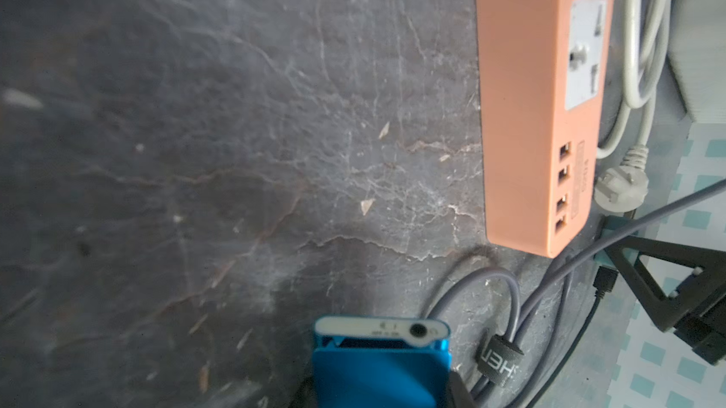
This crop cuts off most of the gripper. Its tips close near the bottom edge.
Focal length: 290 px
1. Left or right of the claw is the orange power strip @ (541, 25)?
right
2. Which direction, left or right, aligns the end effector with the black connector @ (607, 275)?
right
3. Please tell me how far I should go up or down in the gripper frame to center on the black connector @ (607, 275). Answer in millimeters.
down by 71 millimeters
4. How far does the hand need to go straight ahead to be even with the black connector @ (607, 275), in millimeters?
168 millimeters
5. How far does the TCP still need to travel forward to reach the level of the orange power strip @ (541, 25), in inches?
2.2 inches
